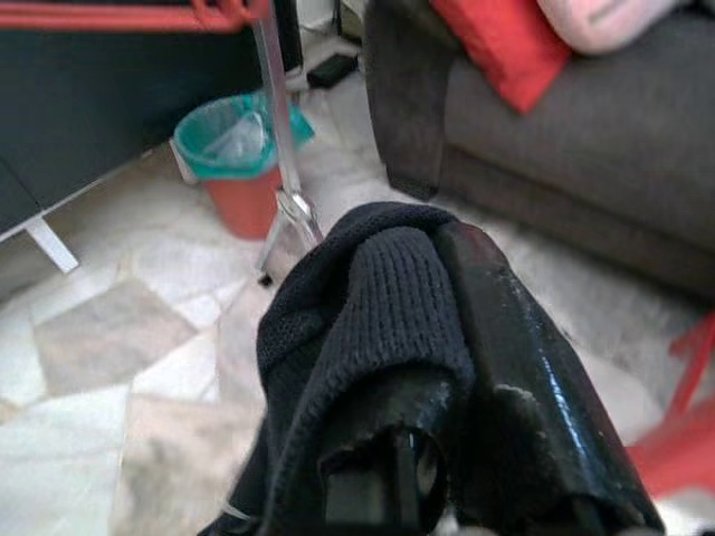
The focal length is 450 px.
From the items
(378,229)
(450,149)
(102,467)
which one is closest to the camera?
(378,229)

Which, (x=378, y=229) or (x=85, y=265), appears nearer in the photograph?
(x=378, y=229)

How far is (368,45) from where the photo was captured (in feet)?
3.035

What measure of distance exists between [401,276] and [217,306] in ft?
3.112

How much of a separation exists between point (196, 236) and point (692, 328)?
106.6 cm

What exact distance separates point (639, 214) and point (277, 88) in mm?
631

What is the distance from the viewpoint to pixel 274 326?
0.093 metres

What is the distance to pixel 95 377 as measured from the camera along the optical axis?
0.869 metres

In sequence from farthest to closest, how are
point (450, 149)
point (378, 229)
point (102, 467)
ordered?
point (450, 149), point (102, 467), point (378, 229)

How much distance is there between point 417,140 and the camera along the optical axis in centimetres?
99.1

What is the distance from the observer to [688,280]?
0.818 metres

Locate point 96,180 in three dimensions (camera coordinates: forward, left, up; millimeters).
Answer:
(918, 530, 166)

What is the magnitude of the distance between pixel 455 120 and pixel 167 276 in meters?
0.703

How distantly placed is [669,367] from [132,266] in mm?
1125

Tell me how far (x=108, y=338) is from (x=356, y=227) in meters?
0.993

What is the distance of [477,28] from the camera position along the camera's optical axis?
69.0 cm

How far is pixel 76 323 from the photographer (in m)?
0.952

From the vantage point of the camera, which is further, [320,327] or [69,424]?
[69,424]

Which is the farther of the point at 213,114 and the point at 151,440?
the point at 213,114

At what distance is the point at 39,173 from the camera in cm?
83.8

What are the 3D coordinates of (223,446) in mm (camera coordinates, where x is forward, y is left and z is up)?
(775, 230, -315)

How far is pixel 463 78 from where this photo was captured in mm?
807

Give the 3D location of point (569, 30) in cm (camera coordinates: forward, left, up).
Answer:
(64.6, -30.0, 32.9)
